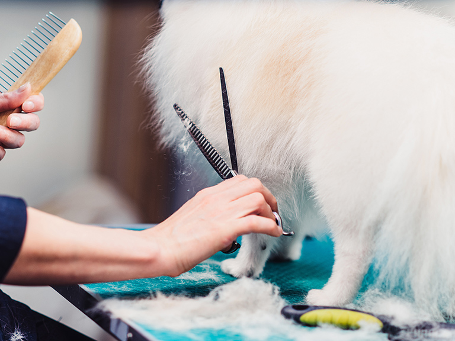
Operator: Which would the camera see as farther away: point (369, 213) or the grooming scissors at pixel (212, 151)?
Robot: The grooming scissors at pixel (212, 151), by depth.
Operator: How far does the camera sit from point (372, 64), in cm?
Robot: Depth: 38.4 cm.
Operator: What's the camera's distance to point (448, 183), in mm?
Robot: That's 358 mm.
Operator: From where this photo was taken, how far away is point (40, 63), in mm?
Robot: Its depth is about 409 mm.
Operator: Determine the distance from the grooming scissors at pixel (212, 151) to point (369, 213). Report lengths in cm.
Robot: Around 15.0 cm, point to point.
